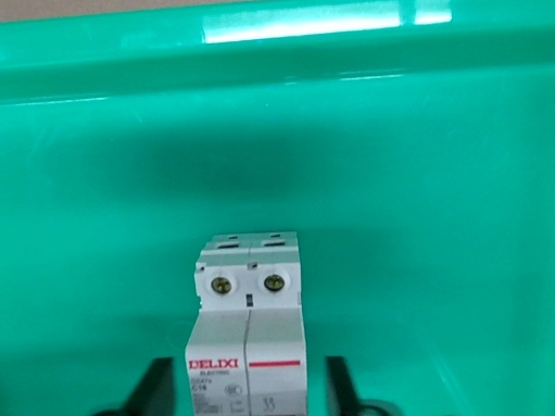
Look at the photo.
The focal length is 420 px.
Prompt: How far would I have to move to get from the surface at (541, 197) to the surface at (256, 208) in a straight line? Use mm. A rough figure will do. Number only.
Response: 117

Prompt: Guess how far the surface at (500, 152) is from the lens. Use mm. A rough figure will do. Number only.
Response: 168

Prompt: How far is it from the surface at (500, 152) over to the surface at (501, 10)? Use mm. A rough figure will do. Number only.
Response: 58

Prompt: Give me the range from the camera to the surface at (293, 237). Use mm. A rough figure will do. Number only.
Response: 169

Prompt: Depth of the surface at (256, 208) from the viewer? Use mm. A rough figure will do. Number only.
Response: 176

